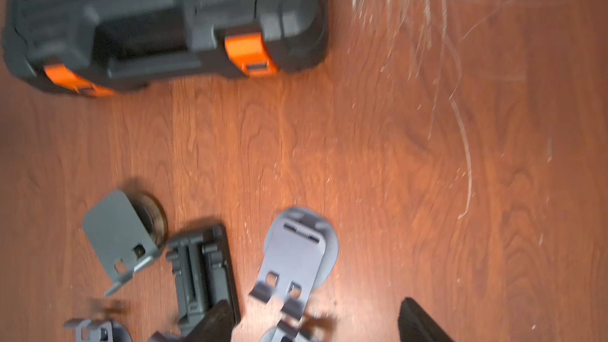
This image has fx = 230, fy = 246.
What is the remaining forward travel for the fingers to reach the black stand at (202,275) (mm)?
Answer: Approx. 125 millimetres
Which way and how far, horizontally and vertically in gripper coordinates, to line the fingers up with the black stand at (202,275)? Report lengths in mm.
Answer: 131 millimetres left and 116 millimetres down
